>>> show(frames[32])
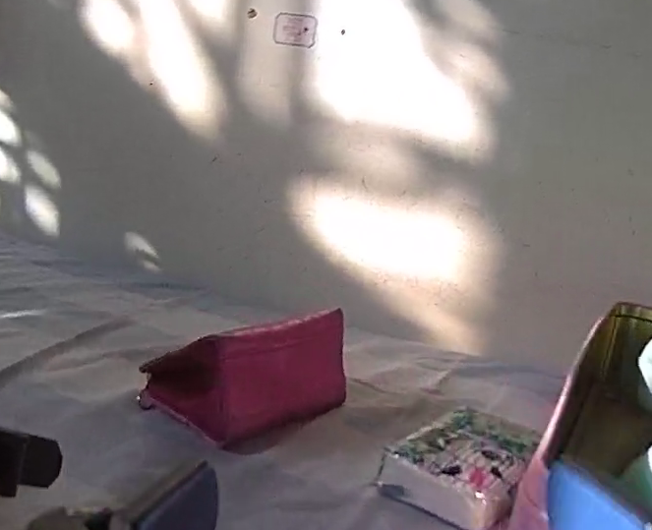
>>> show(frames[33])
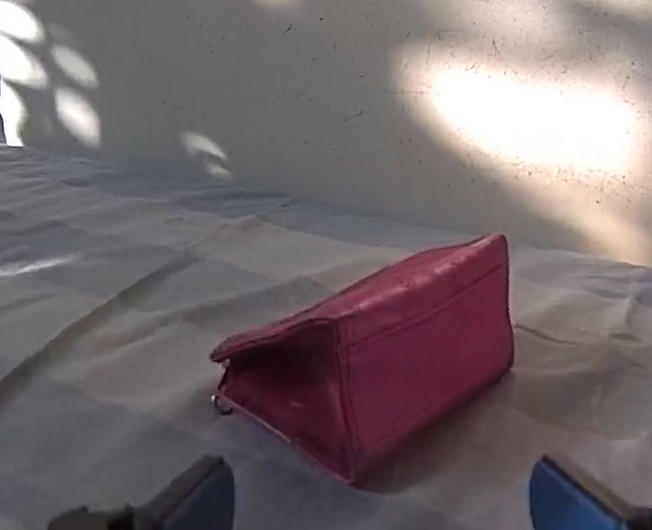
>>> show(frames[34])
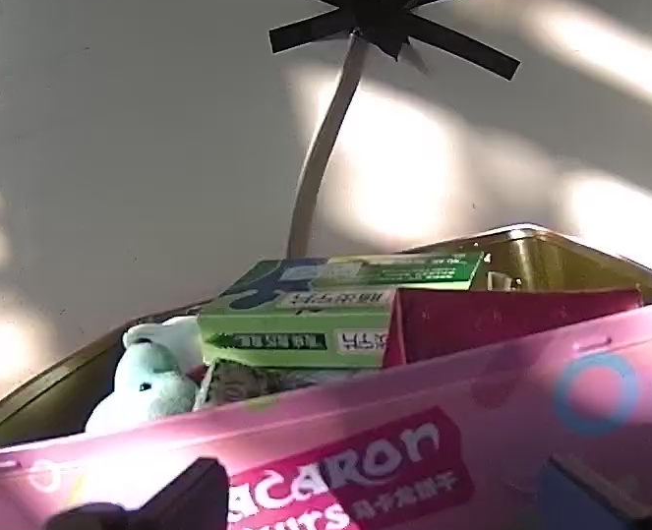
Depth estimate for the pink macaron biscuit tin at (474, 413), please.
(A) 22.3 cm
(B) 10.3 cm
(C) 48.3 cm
(A) 22.3 cm
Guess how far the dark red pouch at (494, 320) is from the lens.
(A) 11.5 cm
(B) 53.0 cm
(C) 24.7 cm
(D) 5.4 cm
(C) 24.7 cm
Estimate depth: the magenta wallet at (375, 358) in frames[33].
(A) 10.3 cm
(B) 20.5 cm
(B) 20.5 cm
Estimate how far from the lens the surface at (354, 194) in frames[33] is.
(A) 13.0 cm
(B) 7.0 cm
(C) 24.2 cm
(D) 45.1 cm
(D) 45.1 cm
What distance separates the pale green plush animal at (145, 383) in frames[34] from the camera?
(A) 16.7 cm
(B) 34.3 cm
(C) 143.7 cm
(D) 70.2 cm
(B) 34.3 cm
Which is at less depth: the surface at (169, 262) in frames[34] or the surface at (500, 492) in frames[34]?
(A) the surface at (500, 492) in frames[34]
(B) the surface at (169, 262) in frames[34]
(A) the surface at (500, 492) in frames[34]
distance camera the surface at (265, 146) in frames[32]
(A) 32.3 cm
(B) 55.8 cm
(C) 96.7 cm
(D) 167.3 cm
(B) 55.8 cm
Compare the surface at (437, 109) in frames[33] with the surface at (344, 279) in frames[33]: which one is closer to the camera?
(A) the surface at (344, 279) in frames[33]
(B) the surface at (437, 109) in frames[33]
(A) the surface at (344, 279) in frames[33]
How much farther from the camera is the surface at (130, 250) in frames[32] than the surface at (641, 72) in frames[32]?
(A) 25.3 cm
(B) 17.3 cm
(B) 17.3 cm
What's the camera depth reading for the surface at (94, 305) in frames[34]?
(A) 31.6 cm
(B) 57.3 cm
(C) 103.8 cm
(B) 57.3 cm
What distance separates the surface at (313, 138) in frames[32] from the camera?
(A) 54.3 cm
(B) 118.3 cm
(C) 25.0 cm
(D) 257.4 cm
(A) 54.3 cm
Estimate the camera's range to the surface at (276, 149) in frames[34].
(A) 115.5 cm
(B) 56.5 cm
(B) 56.5 cm
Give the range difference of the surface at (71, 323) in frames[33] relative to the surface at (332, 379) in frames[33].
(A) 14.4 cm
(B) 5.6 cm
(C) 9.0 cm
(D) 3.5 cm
(C) 9.0 cm
